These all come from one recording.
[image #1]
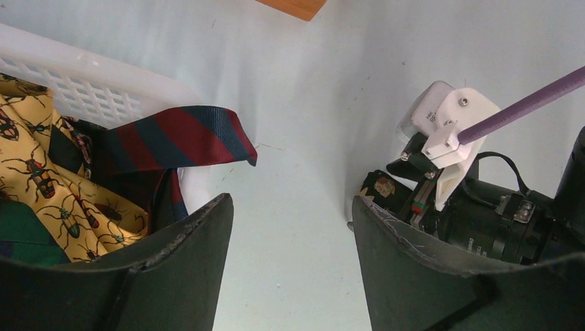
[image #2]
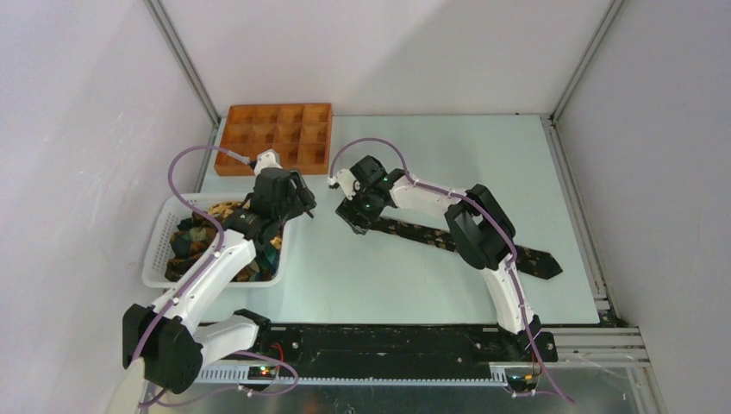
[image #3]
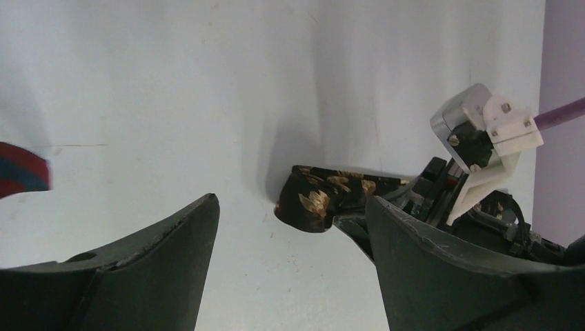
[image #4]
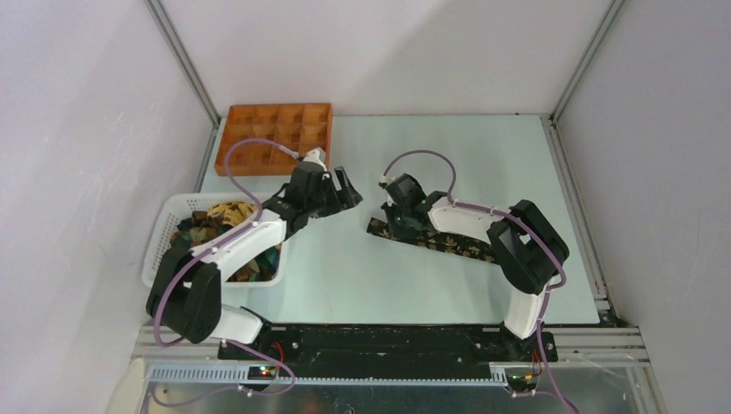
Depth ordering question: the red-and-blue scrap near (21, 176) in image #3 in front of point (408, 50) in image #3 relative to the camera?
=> yes
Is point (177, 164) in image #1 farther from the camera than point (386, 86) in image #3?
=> no
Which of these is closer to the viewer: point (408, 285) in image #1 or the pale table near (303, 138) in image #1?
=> point (408, 285) in image #1
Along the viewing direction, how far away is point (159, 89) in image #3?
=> 220 millimetres
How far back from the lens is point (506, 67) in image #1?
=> 433 millimetres
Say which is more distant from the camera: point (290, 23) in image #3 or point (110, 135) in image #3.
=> point (290, 23) in image #3
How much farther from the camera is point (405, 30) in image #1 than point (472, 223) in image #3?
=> 173 millimetres
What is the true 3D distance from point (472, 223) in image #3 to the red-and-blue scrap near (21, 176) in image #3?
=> 265 millimetres
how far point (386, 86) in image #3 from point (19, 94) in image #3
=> 326 millimetres
